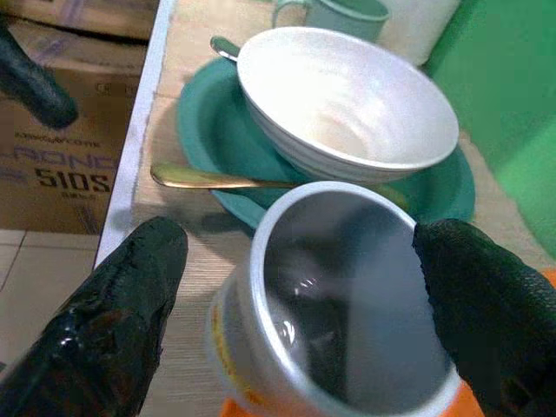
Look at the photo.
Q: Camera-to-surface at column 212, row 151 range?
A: around 0.230 meters
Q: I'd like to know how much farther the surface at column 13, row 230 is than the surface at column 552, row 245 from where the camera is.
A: around 0.579 meters
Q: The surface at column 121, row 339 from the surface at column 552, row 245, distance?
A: around 0.302 meters
